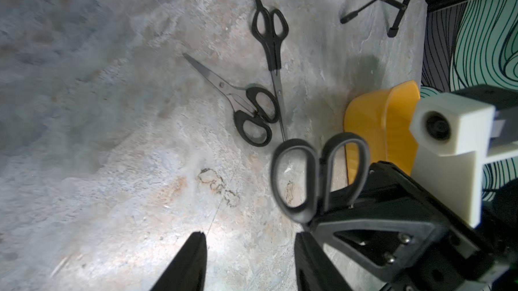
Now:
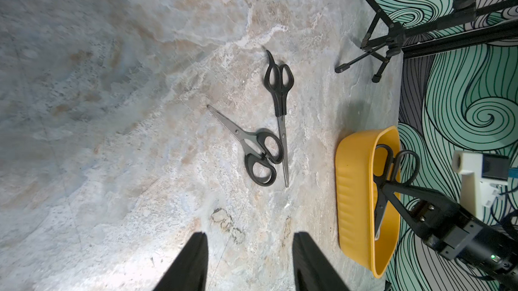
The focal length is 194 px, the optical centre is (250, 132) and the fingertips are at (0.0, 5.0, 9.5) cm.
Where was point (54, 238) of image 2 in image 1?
[17, 189]
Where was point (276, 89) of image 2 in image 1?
[267, 38]
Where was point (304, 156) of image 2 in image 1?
[306, 118]
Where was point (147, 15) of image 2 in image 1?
out of view
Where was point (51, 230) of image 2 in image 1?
[13, 181]
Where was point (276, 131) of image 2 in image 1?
[270, 88]
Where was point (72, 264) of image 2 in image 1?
[42, 217]
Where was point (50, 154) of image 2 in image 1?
[0, 99]
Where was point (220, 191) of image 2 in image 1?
[207, 150]
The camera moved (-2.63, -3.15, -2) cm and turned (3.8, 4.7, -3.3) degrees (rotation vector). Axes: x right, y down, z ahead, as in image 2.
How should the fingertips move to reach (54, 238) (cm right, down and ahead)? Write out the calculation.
Match in image 1: (17, 189)
Lens distortion: small
Corrected for the turn = (17, 189) rotated by (-3.8, -4.7, 3.3) degrees = (-36, 195)
Parallax in x = -36 - 54 = -90 px
Pixels from centre = -36 - 250 = -286 px
Depth = (focal length * move right - pixels from centre * move ahead) / parallax = (194 * (-2.63) - (-286) * (-2)) / (-90) = (-510.22 - 572) / (-90) = -1082.22 / (-90) = 12.0 cm
Right of the camera: about -12.2 cm
Down from the camera: about 6.2 cm
From the fingertips = (right, down, depth) - fingertips = (-12.2, 6.2, 12.0) - (0.0, 5.0, 9.5) = (-12.2, 1.2, 2.5) cm
Between the fingers? no
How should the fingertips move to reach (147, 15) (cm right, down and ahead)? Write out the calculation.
Match in image 1: out of view, so can't triangulate
Depth by eye: about 15.1 cm
Right of the camera: about -8.0 cm
Down from the camera: about -8.6 cm
From the fingertips = (right, down, depth) - fingertips = (-8.0, -8.6, 15.1) - (0.0, 5.0, 9.5) = (-8.0, -13.6, 5.6) cm
Between the fingers? no
